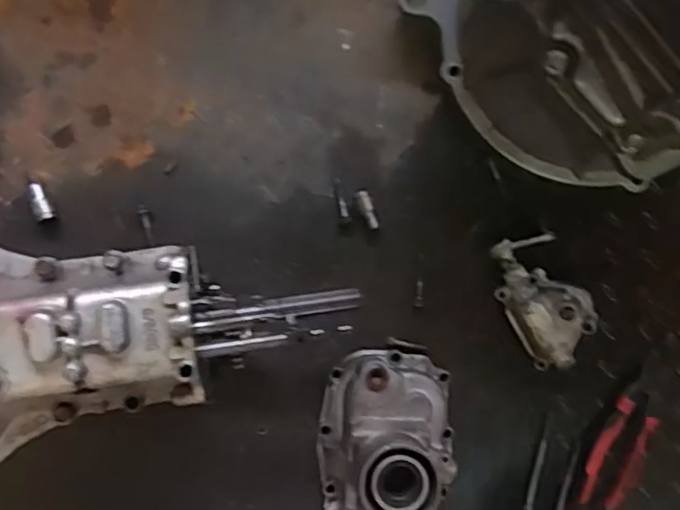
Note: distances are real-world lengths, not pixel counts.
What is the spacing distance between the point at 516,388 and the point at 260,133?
0.38 m

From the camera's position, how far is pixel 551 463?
2.009ft

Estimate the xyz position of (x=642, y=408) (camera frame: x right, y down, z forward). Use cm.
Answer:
(30.2, 15.4, 60.8)

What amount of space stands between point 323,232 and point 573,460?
0.34 metres

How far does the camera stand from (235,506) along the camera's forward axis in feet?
1.98

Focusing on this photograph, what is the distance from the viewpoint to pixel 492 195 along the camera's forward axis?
2.073 ft

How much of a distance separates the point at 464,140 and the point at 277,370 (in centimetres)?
30.7

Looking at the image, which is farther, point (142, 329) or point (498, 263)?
point (498, 263)

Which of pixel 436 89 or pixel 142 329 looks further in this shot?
pixel 436 89

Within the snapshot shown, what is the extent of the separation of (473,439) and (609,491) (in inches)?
5.45

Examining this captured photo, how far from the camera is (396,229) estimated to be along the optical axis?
2.090 ft

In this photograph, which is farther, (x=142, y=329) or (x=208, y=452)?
(x=208, y=452)

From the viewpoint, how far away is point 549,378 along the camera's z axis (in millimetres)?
625

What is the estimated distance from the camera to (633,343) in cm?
62.3

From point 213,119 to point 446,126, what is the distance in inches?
9.66

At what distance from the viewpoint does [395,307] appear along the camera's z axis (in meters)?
0.63

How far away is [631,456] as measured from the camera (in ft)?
1.98

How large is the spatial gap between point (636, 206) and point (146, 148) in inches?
20.51

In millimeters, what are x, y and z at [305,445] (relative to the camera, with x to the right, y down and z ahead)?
(-36, 195, 623)

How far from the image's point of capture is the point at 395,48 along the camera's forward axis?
2.140ft

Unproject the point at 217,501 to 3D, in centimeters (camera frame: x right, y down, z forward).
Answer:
(-12.1, 24.2, 59.9)
